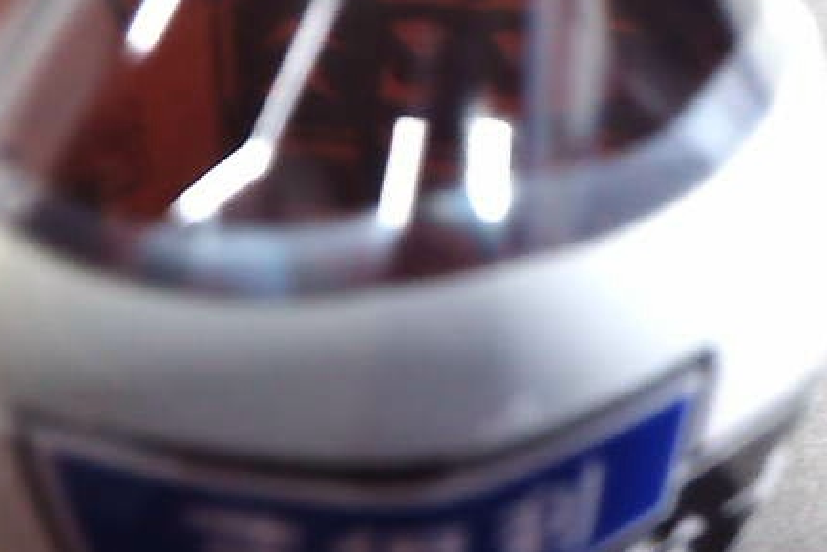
Aiming the tool tip at the bottle at pixel (379, 306) without moving forward requires 0 cm to the left and 3 cm up.
